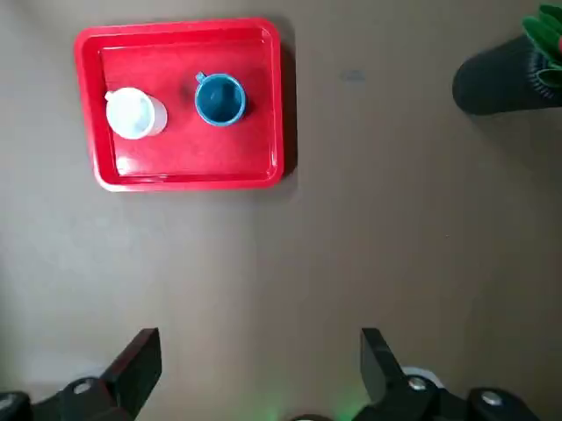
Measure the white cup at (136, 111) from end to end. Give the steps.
Actual size ≈ 9.0 cm
Endpoints: (107, 119), (163, 105)
Apparent size = √((163 − 107)² + (119 − 105)²) = 58 px
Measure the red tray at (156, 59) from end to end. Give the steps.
Actual size ≈ 33.1 cm
Endpoints: (83, 108), (281, 102)
Apparent size = √((281 − 83)² + (108 − 102)²) = 198 px
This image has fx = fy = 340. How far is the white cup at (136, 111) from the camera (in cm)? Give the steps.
Distance = focal length × actual size ÷ apparent size = 340 × 9.0 ÷ 58 = 52.8 cm
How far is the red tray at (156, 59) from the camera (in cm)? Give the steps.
Distance = focal length × actual size ÷ apparent size = 340 × 33.1 ÷ 198 = 56.8 cm
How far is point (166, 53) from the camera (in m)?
0.564
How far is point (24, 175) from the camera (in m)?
0.627
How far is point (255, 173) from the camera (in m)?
0.599
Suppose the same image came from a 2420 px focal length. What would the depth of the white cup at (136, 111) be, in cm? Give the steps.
Distance = focal length × actual size ÷ apparent size = 2420 × 9.0 ÷ 58 = 375.5 cm
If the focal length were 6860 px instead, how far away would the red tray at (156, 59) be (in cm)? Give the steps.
Distance = focal length × actual size ÷ apparent size = 6860 × 33.1 ÷ 198 = 1146.8 cm
